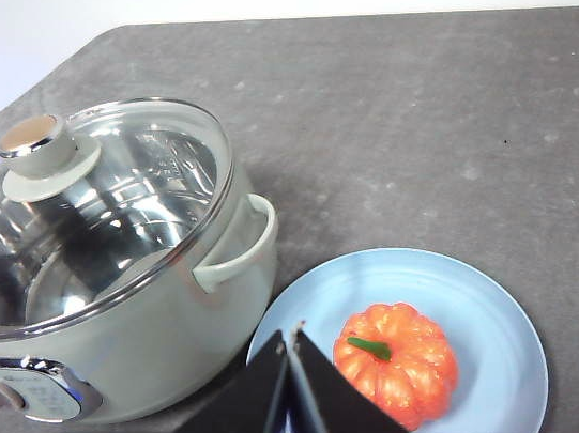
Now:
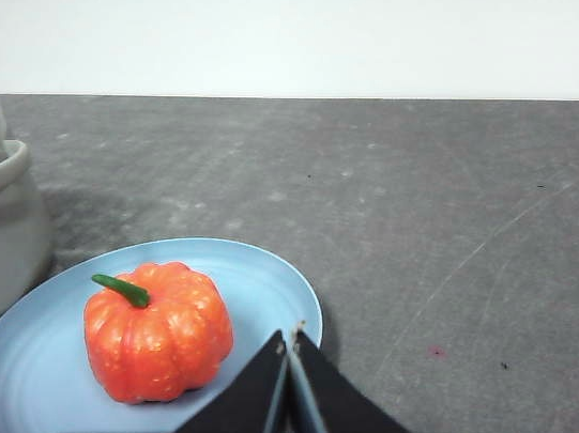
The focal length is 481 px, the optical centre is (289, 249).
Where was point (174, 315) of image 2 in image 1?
[416, 374]
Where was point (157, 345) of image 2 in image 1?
[405, 403]
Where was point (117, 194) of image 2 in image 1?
[307, 168]
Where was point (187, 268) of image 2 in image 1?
[415, 313]
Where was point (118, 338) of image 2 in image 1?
[370, 390]
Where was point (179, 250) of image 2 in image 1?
[385, 259]
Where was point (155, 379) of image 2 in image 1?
[401, 421]
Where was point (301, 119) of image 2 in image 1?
[487, 46]
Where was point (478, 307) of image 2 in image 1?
out of view
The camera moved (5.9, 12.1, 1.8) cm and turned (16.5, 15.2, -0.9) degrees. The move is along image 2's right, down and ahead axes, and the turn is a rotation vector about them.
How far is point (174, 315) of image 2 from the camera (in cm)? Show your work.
Same point in image 1: (416, 374)
Lens distortion: small
Corrected for the turn = (416, 374) rotated by (-16.5, -15.2, 0.9) degrees = (289, 533)
Shift in y = 533 − 315 = 218 px
Pixels from centre = 533 − 249 = 284 px
Depth = (focal length × move down − pixels from centre × move ahead) / shift = (481 × 12.1 − 284 × 1.8) / 218 = (5820.1 − 511.2) / 218 = 5308.9 / 218 = 24.4 cm
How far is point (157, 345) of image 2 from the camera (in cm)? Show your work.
Same point in image 1: (405, 403)
Lens distortion: small
Corrected for the turn = (405, 403) rotated by (-16.5, -15.2, 0.9) degrees = (278, 570)
Shift in y = 570 − 345 = 225 px
Pixels from centre = 570 − 249 = 321 px
Depth = (focal length × move down − pixels from centre × move ahead) / shift = (481 × 12.1 − 321 × 1.8) / 225 = (5820.1 − 577.8) / 225 = 5242.3 / 225 = 23.3 cm
